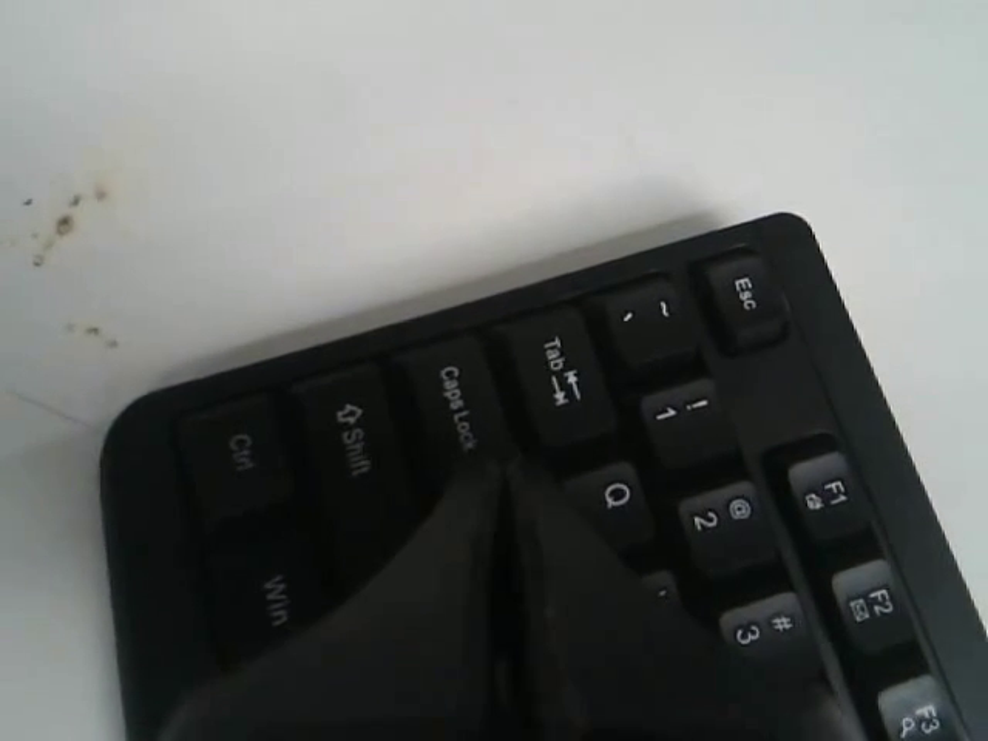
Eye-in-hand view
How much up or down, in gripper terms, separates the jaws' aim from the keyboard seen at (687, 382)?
Up by 1.8 centimeters
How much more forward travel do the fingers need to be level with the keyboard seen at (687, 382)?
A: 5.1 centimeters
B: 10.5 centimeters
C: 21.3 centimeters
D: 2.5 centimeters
D
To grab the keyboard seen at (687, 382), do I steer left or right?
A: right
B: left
A
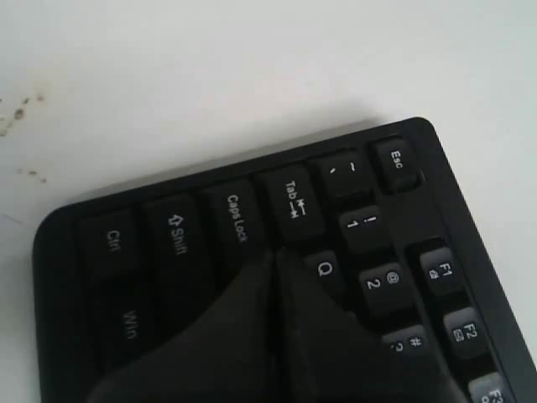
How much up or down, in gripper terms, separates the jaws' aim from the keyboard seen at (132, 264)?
Up by 0.8 centimeters
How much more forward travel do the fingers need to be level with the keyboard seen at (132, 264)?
0.8 centimeters
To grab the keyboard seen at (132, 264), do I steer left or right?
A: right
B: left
B
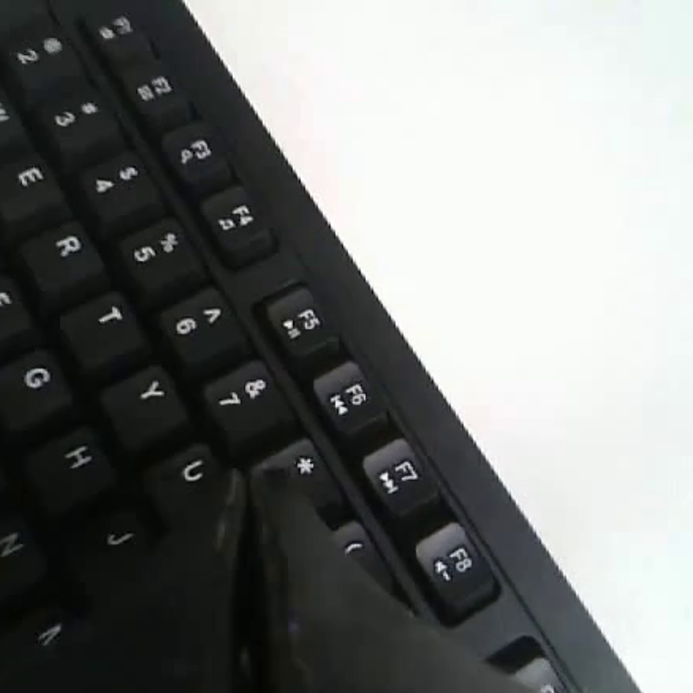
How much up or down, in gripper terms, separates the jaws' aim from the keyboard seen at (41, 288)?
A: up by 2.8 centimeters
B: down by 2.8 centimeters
A
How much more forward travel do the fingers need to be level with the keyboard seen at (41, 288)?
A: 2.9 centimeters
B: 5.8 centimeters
B
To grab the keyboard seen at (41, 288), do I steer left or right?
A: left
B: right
A
